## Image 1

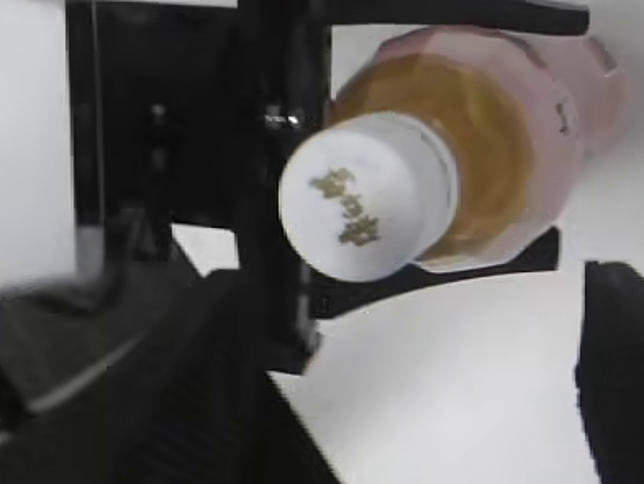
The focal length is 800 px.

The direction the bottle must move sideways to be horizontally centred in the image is left.
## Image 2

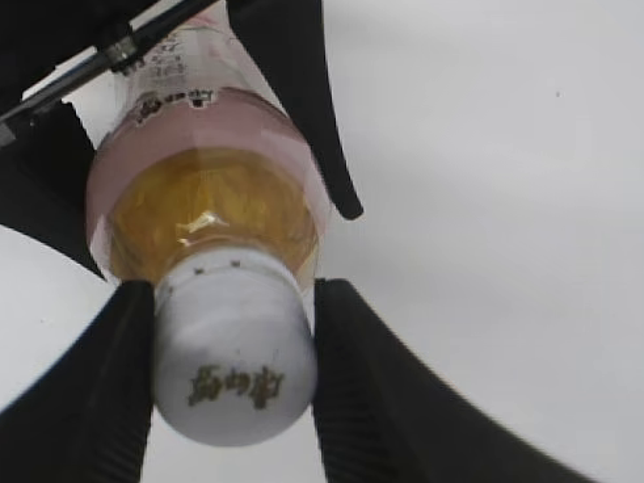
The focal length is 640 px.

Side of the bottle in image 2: left.
